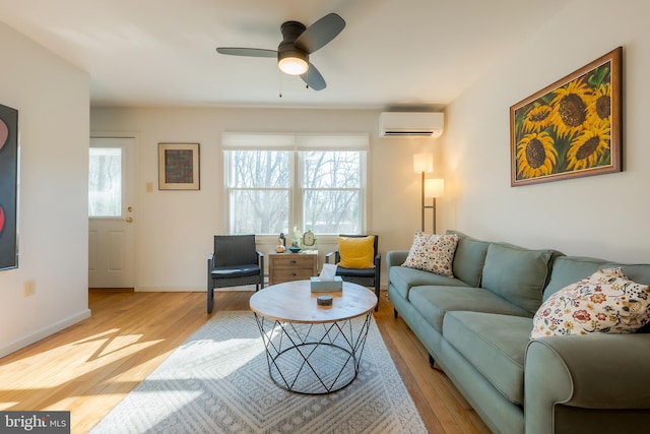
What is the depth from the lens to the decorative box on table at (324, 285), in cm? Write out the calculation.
Opposite edges: (310, 284), (342, 284)
Actual size across the line of sight ~ 24.4 cm
Size in the image = 342 - 310 = 32 px
Focal length ~ 280 px
Distance = focal length * actual size / size in the image = 280 * 24.4 / 32 = 213.5 cm
